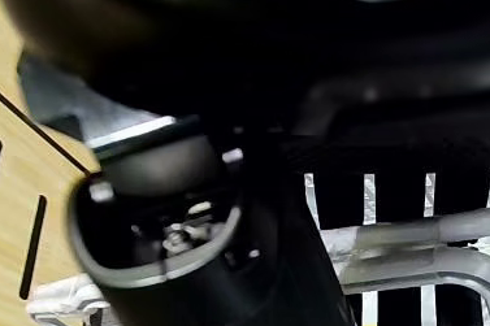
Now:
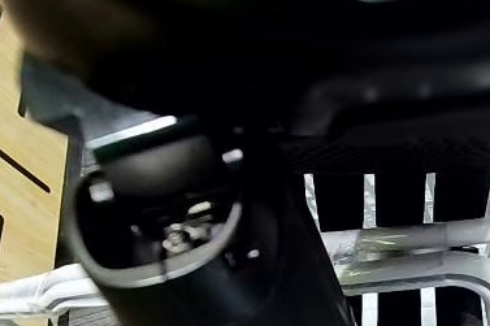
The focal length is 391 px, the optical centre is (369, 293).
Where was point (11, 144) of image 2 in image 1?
hidden
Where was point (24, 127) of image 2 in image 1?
hidden
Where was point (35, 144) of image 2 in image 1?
hidden
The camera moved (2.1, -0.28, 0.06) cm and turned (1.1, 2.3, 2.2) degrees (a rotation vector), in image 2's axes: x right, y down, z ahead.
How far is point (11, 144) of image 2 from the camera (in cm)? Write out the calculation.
Same point in image 1: hidden, so can't triangulate
Depth ≈ 74.6 cm
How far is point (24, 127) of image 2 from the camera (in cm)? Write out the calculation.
Same point in image 1: hidden, so can't triangulate
Depth ≈ 79.7 cm
